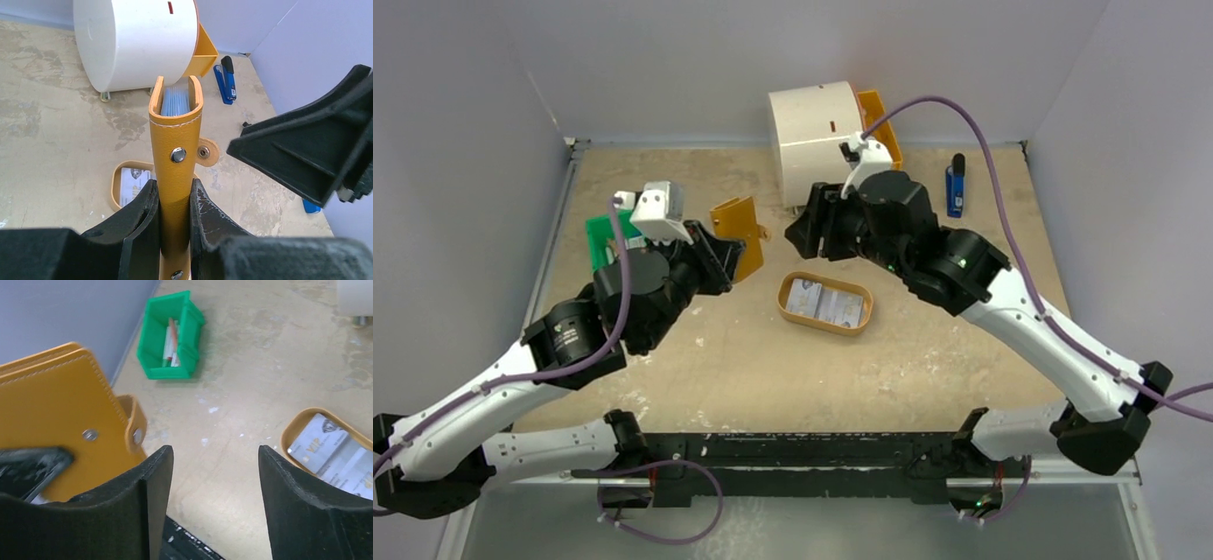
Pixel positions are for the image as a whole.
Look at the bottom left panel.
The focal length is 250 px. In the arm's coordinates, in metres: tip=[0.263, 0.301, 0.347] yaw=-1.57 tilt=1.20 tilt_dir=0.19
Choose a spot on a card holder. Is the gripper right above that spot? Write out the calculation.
Card holder: pixel (48, 408)
Spot straight below the gripper: (300, 477)
Offset right in the image ≈ -0.080 m
Offset up in the image ≈ 0.021 m
Image right, in the arm's axes = (cos(yaw), sin(yaw)) = (cos(-1.57), sin(-1.57)) = (0.001, -1.000)
Image up, in the arm's axes = (-sin(yaw), cos(yaw)) = (1.000, 0.001)
Move = offset right × image right + offset up × image up = -0.080 × (0.001, -1.000) + 0.021 × (1.000, 0.001) = (0.021, 0.080) m
Goal = tip + move = (0.263, 0.301) + (0.021, 0.080) = (0.284, 0.381) m
Length of the move = √(0.021² + 0.080²) = 0.083 m
Lined up (within 0.02 m)? 0.083 ≥ 0.02, so no
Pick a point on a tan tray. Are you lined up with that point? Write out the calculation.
Tan tray: pixel (292, 430)
Spot straight below the gripper: (300, 477)
Offset right in the image ≈ -0.003 m
Offset up in the image ≈ 0.077 m
Image right, in the arm's axes = (cos(yaw), sin(yaw)) = (cos(-1.57), sin(-1.57)) = (0.001, -1.000)
Image up, in the arm's axes = (-sin(yaw), cos(yaw)) = (1.000, 0.001)
Move = offset right × image right + offset up × image up = -0.003 × (0.001, -1.000) + 0.077 × (1.000, 0.001) = (0.077, 0.003) m
Goal = tip + move = (0.263, 0.301) + (0.077, 0.003) = (0.340, 0.304) m
Length of the move = √(0.077² + 0.003²) = 0.077 m
Lined up (within 0.02 m)? 0.077 ≥ 0.02, so no
